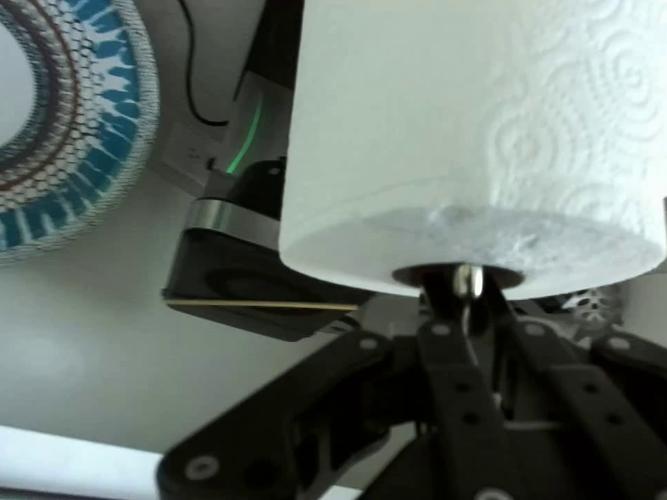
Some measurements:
- camera depth of the spot at pixel (241, 472) (mm): 84
- camera depth of the spot at pixel (485, 142) (mm): 109
- depth of the spot at pixel (96, 296) (mm): 760
- the spot at pixel (529, 210) z-depth (mm): 109
- camera depth of the spot at pixel (615, 180) (mm): 113
- the spot at pixel (305, 394) z-depth (mm): 102
- lens-to-spot at pixel (554, 141) distance (mm): 110
